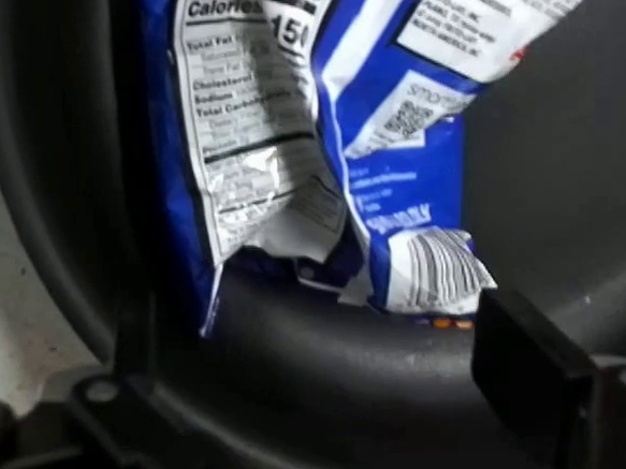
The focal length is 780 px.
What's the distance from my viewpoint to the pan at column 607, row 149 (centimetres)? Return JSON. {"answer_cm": 27.5}
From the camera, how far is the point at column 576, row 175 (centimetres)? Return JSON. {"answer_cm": 27.6}
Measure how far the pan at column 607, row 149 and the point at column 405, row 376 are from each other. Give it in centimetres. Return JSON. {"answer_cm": 9.9}
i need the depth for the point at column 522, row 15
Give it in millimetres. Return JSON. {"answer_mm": 208}
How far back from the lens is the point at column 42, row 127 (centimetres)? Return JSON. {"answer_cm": 20.1}
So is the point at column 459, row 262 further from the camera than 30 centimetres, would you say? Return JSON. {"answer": false}
